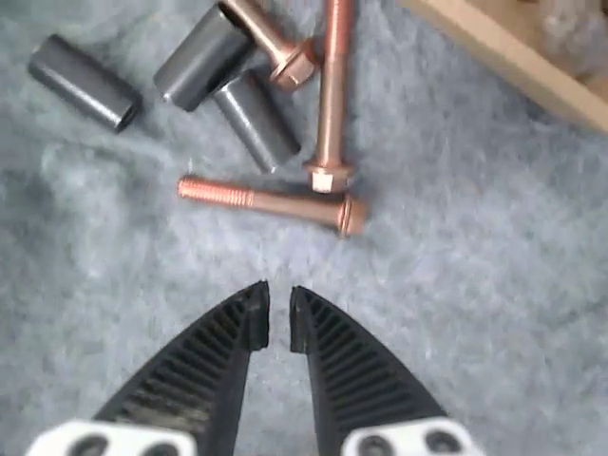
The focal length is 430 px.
Looking through the camera, the copper bolt @ (x=345, y=214) is about 6.7 inches away.
Measured along its longest side, the short dark metal sleeve @ (x=216, y=45) is about 1.5 inches.
Relative to the camera, the short dark metal sleeve @ (x=216, y=45) sits at a depth of 6.0 inches.
